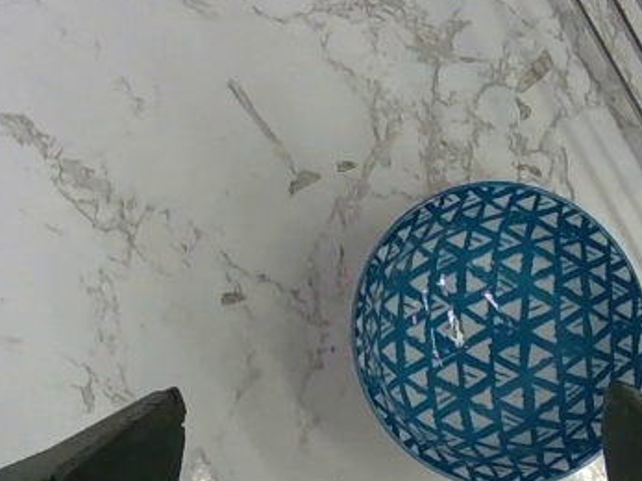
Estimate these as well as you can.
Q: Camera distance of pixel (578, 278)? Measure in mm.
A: 298 mm
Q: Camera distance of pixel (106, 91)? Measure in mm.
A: 344 mm
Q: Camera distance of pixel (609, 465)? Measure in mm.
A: 136 mm
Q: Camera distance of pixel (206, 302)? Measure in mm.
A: 324 mm
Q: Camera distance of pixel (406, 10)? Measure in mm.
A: 361 mm
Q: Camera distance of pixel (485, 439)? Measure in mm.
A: 292 mm
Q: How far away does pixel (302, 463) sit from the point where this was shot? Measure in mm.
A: 309 mm
